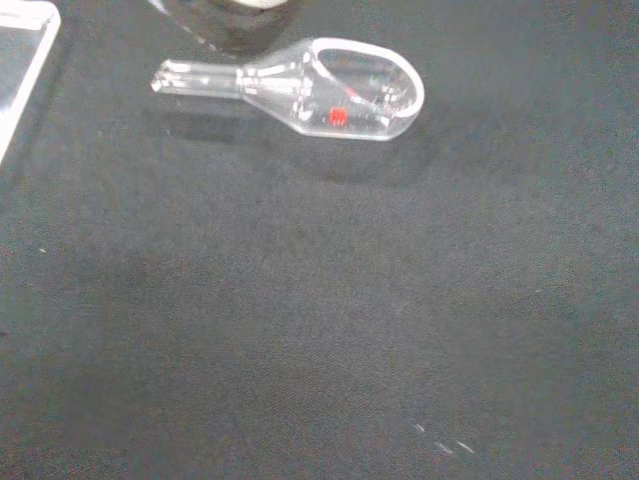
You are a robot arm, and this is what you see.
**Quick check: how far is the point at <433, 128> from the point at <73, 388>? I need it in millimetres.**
Roughly 168 millimetres in a straight line.

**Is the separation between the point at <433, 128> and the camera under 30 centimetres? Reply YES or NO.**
YES

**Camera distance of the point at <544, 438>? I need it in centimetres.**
19.5 centimetres, roughly.

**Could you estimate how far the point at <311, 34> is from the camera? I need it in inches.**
The camera is 11.1 inches from the point at <311, 34>.

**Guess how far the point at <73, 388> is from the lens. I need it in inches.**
I'd say 7.7 inches.

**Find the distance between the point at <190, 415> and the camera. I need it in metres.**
Depth: 0.193 metres.

